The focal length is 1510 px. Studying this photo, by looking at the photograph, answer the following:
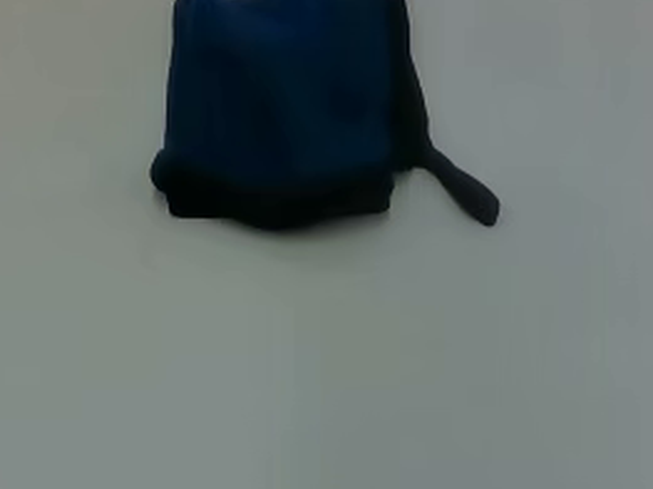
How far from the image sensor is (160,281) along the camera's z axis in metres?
0.570

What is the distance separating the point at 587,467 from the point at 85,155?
9.15 inches

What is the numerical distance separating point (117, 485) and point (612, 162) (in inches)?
9.44

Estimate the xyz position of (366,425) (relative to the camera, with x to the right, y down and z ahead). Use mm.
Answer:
(14, 65, 537)

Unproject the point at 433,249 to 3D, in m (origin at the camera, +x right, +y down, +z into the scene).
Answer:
(0.041, 0.002, 0.586)

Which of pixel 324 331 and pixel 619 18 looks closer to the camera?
pixel 324 331

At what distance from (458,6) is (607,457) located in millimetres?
225

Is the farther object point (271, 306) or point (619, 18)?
point (619, 18)

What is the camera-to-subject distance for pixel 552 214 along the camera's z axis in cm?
59.9

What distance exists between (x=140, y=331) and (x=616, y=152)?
206 mm

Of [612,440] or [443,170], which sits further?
[443,170]

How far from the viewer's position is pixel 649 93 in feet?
2.098

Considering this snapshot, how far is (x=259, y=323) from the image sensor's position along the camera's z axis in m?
0.561

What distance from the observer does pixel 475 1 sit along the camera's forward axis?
0.667 m

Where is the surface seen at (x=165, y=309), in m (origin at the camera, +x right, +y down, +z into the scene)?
(-0.060, 0.024, 0.563)

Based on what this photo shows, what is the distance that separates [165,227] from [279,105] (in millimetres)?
64

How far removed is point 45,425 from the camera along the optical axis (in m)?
0.531

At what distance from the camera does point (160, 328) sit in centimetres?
55.8

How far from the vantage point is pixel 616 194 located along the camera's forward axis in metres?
0.607

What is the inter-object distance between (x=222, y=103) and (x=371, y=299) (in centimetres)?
9.9

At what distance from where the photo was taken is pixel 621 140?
62.4 cm
